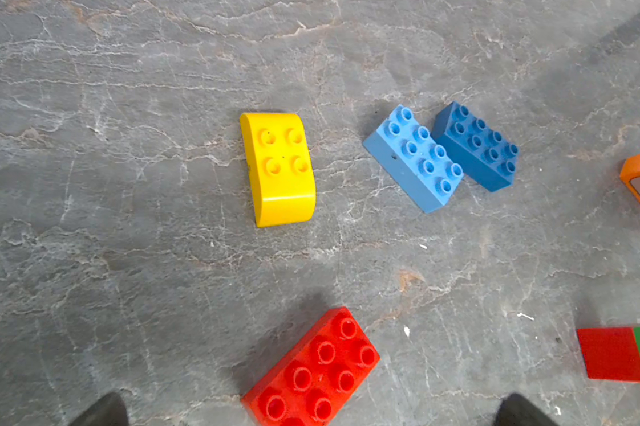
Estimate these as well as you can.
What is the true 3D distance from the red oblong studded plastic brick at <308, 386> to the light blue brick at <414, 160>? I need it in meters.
about 0.143 meters
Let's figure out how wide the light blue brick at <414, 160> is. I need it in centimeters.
about 3.6 centimeters
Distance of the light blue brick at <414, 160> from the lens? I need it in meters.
about 0.248 meters
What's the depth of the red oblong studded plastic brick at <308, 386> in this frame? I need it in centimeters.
about 17.4 centimeters
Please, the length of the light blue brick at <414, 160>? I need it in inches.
about 2.4 inches
